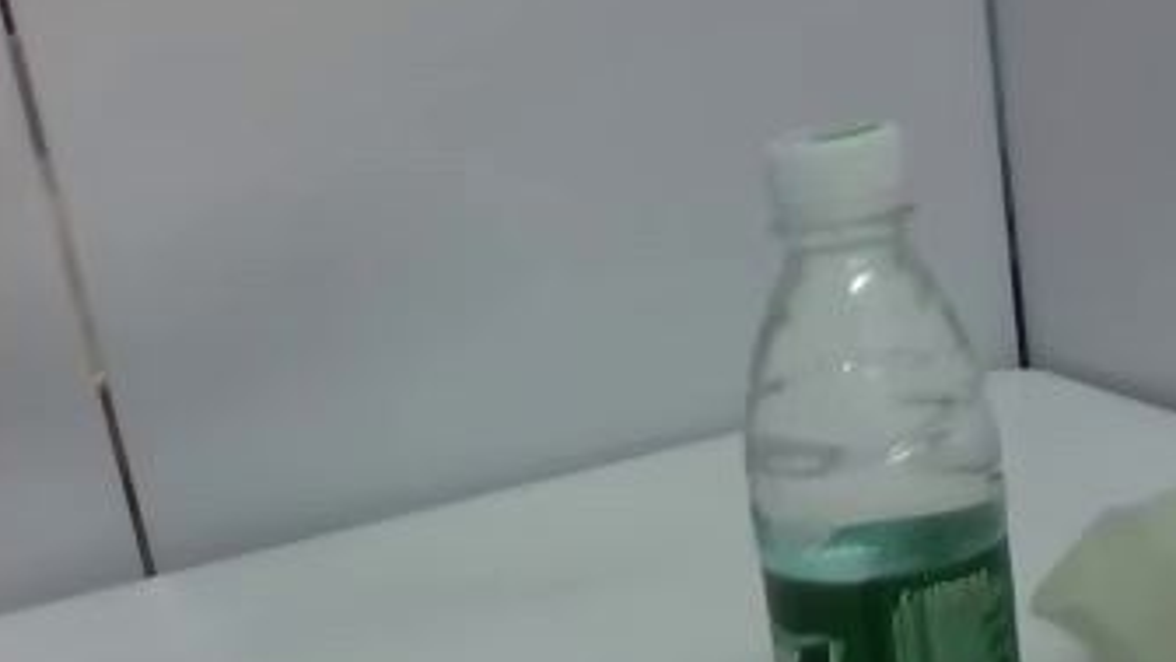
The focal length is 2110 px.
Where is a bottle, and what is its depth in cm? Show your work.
Pixel: (873, 439)
Endpoints: (758, 522), (1001, 492)
Size in pixels = sqrt((1001 - 758)**2 + (522 - 492)**2) = 245 px
Physical size ~ 5.6 cm
Distance = focal length * physical size / size in pixels = 2110 * 5.6 / 245 = 48.2 cm
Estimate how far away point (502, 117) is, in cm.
85.8
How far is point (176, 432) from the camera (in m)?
0.852
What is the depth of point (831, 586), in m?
0.483
